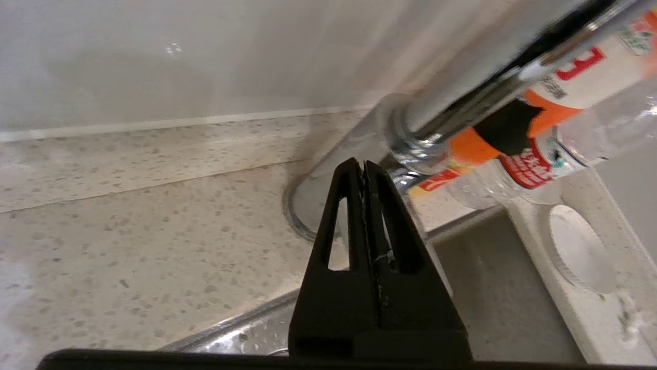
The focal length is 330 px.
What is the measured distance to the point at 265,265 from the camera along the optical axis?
223mm

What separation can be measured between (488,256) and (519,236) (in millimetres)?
49

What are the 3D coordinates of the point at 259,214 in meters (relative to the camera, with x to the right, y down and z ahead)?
(-0.049, 0.019, 0.237)

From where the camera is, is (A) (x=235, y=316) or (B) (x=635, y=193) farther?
(B) (x=635, y=193)

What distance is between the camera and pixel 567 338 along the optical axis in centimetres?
36.1

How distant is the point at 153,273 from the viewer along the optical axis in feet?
0.637

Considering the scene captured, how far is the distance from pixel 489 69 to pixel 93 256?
0.218 m

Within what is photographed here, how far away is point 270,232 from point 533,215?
317 mm

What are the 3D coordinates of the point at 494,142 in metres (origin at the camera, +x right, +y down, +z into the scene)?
(0.108, -0.029, 0.213)

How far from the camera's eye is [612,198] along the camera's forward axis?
40.5 centimetres

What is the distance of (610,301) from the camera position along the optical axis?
0.385m

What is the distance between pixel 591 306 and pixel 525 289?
0.217 ft

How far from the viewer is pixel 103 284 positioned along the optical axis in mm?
181

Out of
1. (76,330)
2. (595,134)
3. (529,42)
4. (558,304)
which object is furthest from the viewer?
(558,304)

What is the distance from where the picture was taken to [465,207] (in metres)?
0.331

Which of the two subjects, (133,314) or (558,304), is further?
(558,304)

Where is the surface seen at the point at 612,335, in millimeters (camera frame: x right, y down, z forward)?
(315, 164, 362)

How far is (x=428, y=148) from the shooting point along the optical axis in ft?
0.509

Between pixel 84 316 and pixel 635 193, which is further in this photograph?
pixel 635 193

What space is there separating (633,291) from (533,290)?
13.1 centimetres

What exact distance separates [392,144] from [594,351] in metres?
0.365

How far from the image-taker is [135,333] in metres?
0.177

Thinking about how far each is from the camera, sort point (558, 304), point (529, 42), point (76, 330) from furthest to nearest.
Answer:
point (558, 304) > point (76, 330) > point (529, 42)
